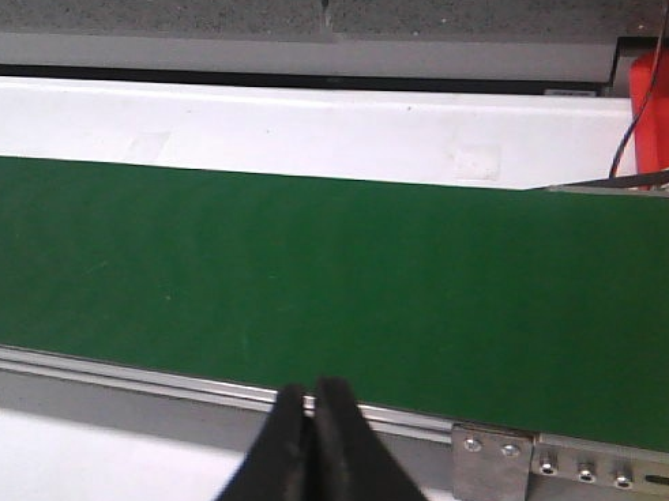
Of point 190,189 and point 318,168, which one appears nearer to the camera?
point 190,189

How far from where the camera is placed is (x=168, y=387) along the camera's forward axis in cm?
32.7

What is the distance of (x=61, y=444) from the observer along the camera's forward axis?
38.3cm

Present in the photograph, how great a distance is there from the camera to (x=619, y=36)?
0.49 meters

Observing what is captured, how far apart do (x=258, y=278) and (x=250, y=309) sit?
0.069 feet

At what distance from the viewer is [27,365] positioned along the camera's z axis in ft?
1.15

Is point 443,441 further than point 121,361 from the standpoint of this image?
No

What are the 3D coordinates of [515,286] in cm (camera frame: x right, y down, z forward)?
(8.9, 1.8, 33.4)

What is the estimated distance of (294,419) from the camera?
0.316 ft

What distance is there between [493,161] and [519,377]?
24.2 cm

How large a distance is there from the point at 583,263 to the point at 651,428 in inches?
3.54

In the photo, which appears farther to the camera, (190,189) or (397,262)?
(190,189)

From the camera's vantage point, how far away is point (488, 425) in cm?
28.5

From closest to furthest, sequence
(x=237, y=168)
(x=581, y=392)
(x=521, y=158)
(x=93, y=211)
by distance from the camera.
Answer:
(x=581, y=392), (x=93, y=211), (x=521, y=158), (x=237, y=168)

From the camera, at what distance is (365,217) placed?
37.9 centimetres

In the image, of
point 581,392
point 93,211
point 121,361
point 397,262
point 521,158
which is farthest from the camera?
point 521,158

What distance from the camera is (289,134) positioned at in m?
0.56

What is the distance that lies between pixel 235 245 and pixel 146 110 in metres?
0.29

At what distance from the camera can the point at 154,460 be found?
37.0 cm

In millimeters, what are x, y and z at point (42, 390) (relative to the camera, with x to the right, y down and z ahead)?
(-181, 87, 411)

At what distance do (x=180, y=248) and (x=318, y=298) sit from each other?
0.300 feet

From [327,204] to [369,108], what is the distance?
0.20m

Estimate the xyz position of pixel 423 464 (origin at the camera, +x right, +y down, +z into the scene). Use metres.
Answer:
(0.046, 0.111, 0.351)
